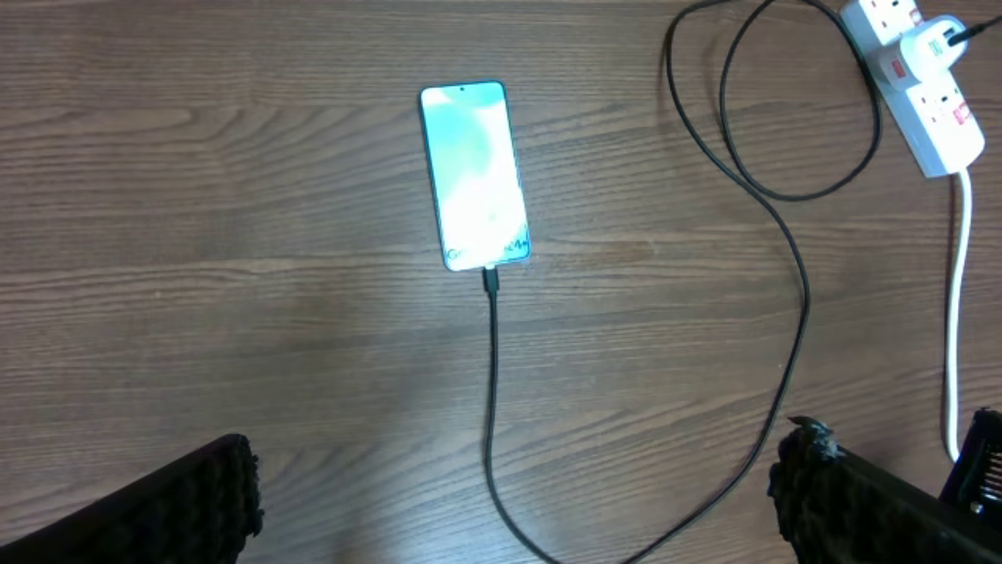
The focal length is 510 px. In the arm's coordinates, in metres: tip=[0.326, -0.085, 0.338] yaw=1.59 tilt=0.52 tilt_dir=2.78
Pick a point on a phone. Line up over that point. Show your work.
Phone: pixel (464, 108)
Where the gripper would land: (415, 332)
Offset right in the picture ≈ 0.038 m
Offset up in the picture ≈ 0.192 m
Picture right, in the arm's axes = (cos(yaw), sin(yaw)) = (cos(1.59), sin(1.59)) = (-0.019, 1.000)
Picture up, in the arm's axes = (-sin(yaw), cos(yaw)) = (-1.000, -0.019)
Move = offset right × picture right + offset up × picture up = 0.038 × (-0.019, 1.000) + 0.192 × (-1.000, -0.019) = (-0.193, 0.034) m
New position = tip + move = (0.326, -0.085) + (-0.193, 0.034) = (0.133, -0.051) m
Length of the move = √((-0.193)² + 0.034²) = 0.196 m
Lined up already (within 0.02 m)? 0.196 ≥ 0.02, so no
